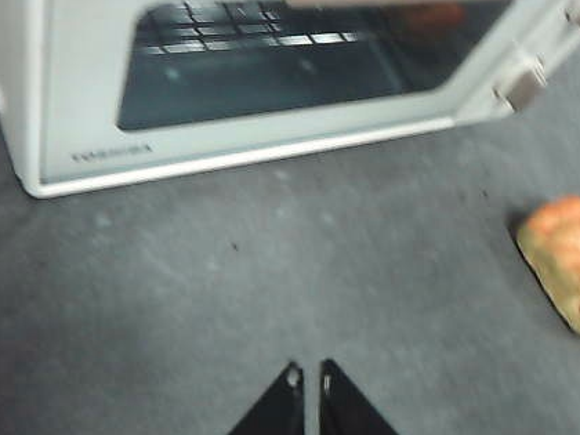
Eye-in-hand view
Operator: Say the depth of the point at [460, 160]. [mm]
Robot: 505
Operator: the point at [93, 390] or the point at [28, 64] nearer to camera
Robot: point at [28, 64]
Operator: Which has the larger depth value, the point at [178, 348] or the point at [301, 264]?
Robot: point at [301, 264]
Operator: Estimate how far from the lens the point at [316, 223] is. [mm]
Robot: 424
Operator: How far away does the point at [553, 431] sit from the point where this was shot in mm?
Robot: 402
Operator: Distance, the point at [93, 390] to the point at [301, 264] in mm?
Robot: 146
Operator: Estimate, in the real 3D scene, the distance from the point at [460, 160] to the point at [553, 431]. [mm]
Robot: 215
